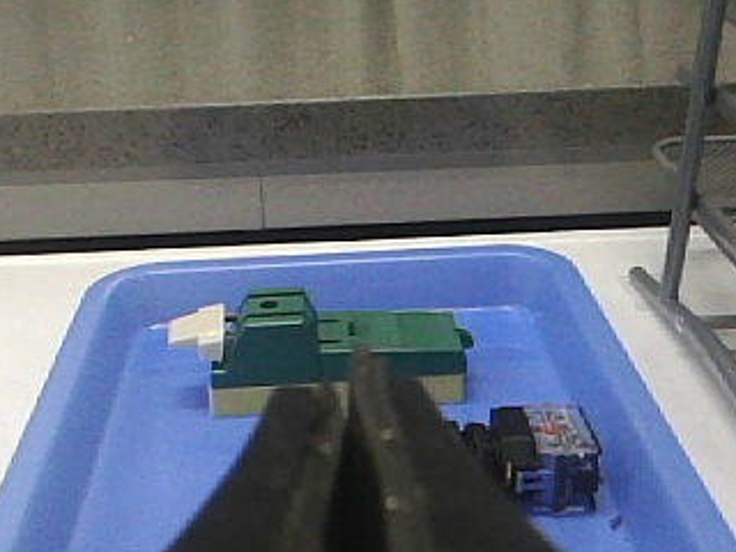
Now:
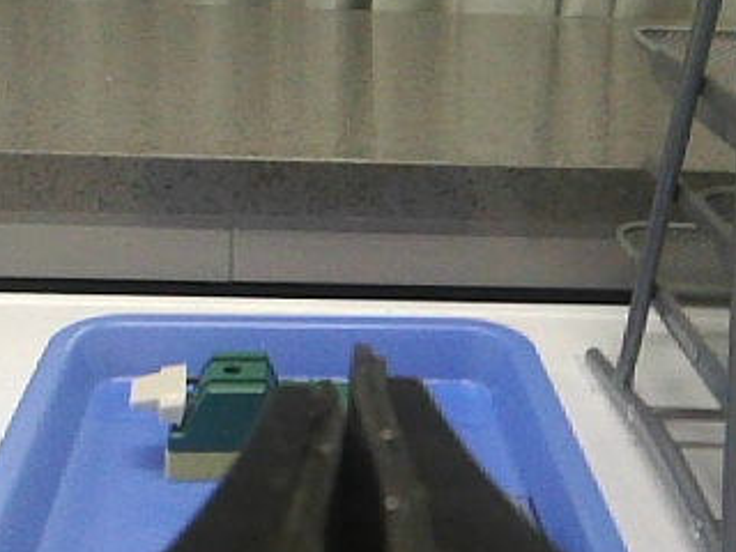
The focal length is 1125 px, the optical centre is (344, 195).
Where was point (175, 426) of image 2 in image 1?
[216, 363]
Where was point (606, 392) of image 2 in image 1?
[652, 308]
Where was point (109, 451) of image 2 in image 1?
[152, 394]
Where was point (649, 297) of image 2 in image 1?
[691, 206]
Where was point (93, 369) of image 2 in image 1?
[130, 317]
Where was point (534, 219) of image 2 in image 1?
[568, 144]
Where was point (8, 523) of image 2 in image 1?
[55, 463]
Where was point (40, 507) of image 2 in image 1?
[86, 448]
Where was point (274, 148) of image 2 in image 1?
[299, 90]
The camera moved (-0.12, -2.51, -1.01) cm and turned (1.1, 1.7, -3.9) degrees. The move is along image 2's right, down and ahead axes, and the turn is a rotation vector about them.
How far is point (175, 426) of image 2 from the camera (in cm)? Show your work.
In image 1: (216, 363)
Lens distortion: small
Corrected for the turn = (216, 363) rotated by (-1.1, -1.7, 3.9) degrees = (170, 376)
Shift in y = 376 - 426 = -50 px
Pixels from centre = 376 - 195 = 181 px
Depth = (focal length * move down - pixels from centre * move ahead) / shift = (1125 * (-2.51) - 181 * (-1.01)) / (-50) = (-2823.75 - (-182.81)) / (-50) = -2640.94 / (-50) = 52.8 cm
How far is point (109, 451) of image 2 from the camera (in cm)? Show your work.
In image 1: (152, 394)
Lens distortion: small
Corrected for the turn = (152, 394) rotated by (-1.1, -1.7, 3.9) degrees = (103, 403)
Shift in y = 403 - 451 = -48 px
Pixels from centre = 403 - 195 = 208 px
Depth = (focal length * move down - pixels from centre * move ahead) / shift = (1125 * (-2.51) - 208 * (-1.01)) / (-48) = (-2823.75 - (-210.08)) / (-48) = -2613.67 / (-48) = 54.5 cm
